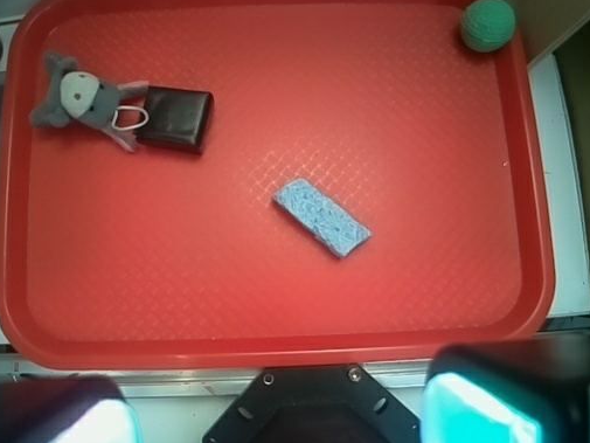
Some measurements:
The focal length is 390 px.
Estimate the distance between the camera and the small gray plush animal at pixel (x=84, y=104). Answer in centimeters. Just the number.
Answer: 26.6
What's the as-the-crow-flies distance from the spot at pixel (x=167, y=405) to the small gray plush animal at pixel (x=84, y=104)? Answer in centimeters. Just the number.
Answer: 22.2
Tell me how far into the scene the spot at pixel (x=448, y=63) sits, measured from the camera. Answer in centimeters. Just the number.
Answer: 31.0
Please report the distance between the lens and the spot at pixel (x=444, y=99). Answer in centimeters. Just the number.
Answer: 30.6
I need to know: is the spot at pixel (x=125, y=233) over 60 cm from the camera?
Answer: No.
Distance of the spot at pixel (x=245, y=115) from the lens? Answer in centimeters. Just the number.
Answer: 29.7
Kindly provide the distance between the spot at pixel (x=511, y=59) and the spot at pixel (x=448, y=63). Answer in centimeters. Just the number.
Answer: 4.9
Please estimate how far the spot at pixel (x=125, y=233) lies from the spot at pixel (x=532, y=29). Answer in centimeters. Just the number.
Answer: 34.9
